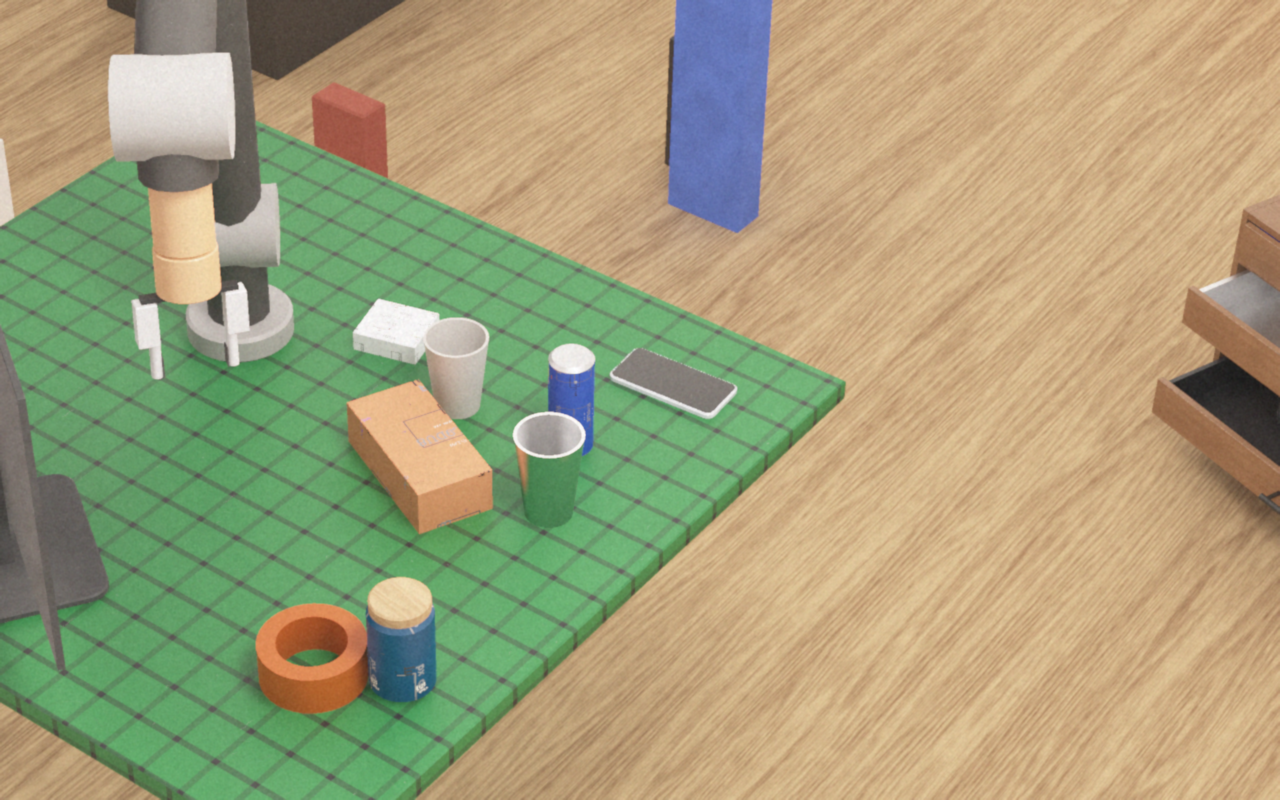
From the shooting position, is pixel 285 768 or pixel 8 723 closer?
pixel 285 768

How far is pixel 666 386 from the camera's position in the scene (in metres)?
3.22

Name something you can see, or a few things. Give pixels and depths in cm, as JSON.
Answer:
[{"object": "cup", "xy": [456, 364], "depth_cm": 311.0}, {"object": "can", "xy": [573, 387], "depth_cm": 305.1}]

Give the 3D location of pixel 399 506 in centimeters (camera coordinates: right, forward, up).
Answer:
(-27.3, 304.3, -12.1)

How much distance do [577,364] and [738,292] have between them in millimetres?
1829

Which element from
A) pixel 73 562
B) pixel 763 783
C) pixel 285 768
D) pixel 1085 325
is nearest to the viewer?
pixel 285 768

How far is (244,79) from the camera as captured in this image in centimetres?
302.8

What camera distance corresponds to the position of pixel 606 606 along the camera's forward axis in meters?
2.94

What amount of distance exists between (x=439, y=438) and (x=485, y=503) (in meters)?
0.09

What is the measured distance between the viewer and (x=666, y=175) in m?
5.14

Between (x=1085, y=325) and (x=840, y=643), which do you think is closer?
(x=840, y=643)

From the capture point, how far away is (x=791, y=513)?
14.358ft

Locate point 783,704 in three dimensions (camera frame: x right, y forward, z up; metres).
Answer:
(0.216, 4.033, -0.458)

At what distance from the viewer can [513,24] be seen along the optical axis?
5.57 metres

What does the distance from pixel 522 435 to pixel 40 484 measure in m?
0.56

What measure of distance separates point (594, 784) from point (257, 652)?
119.2cm

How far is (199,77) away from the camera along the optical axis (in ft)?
8.07

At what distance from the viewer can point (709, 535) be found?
432.9 centimetres
